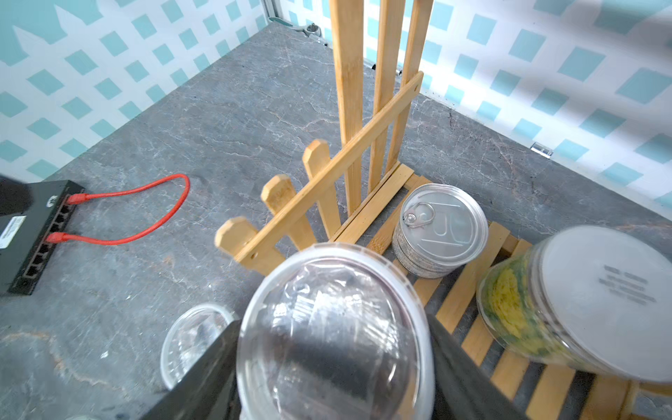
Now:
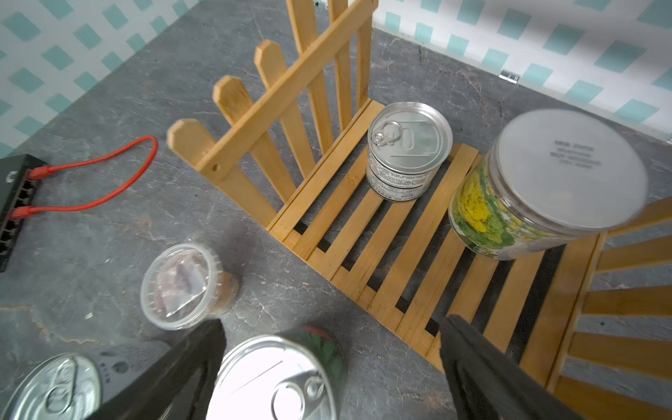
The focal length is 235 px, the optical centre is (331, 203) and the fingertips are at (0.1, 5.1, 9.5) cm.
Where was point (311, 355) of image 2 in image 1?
out of view
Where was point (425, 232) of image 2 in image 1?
[452, 312]
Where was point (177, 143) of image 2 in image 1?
[223, 241]
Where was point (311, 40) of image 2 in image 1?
[355, 131]
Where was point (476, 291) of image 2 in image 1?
[505, 390]
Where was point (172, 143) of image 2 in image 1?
[219, 242]
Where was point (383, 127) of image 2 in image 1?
[415, 207]
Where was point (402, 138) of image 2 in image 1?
[435, 222]
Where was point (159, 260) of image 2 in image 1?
[183, 318]
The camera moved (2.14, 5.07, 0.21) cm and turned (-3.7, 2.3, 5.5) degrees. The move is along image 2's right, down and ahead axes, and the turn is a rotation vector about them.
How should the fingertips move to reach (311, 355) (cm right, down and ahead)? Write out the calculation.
Match in image 1: out of view, so can't triangulate
Depth by eye ≈ 13.2 cm
Right of the camera ≈ -1.1 cm
Down from the camera ≈ 8.0 cm
From the fingertips = (right, down, depth) - fingertips = (-1.1, 8.0, 13.2) - (0.1, 5.1, 9.5) = (-1.2, 2.9, 3.7) cm
Would closing now pinch that exact spot? no
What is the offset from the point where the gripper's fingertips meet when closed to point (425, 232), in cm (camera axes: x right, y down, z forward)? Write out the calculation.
Match in image 1: (452, 312)
Lens distortion: small, but non-square pixels can throw off triangulation
Depth by eye ≈ 24.8 cm
Right of the camera ≈ 9.9 cm
Down from the camera ≈ 2.8 cm
From the fingertips = (right, down, depth) - fingertips = (9.9, 2.8, 24.8) - (0.1, 5.1, 9.5) = (9.8, -2.3, 15.3) cm
Would closing now pinch that exact spot? no
